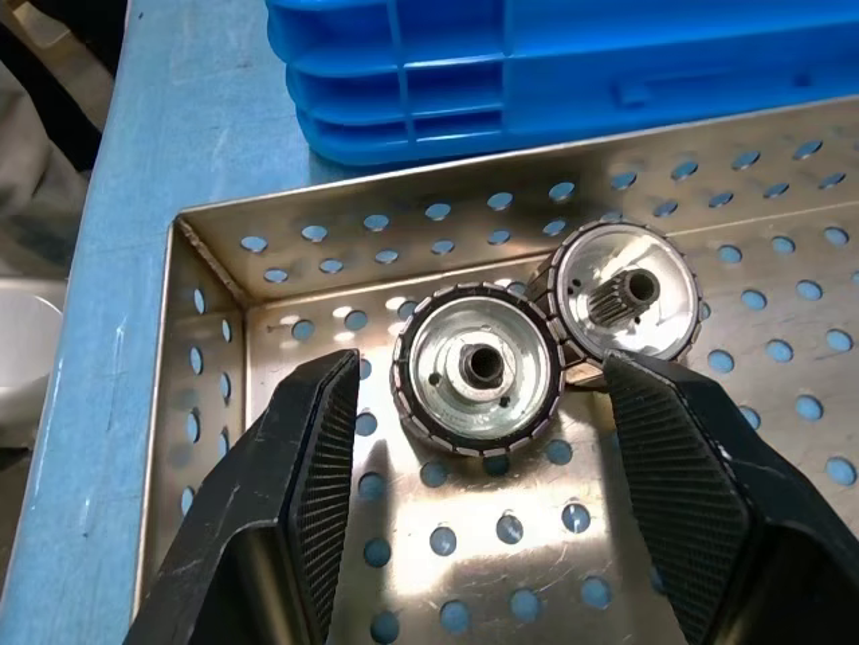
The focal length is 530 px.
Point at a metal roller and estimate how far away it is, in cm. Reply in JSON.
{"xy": [475, 370], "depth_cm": 10.9}
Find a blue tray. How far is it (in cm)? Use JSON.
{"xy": [395, 81], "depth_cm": 13.4}
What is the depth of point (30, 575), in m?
0.119
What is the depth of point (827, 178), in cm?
13.4
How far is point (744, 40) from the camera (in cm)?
12.7
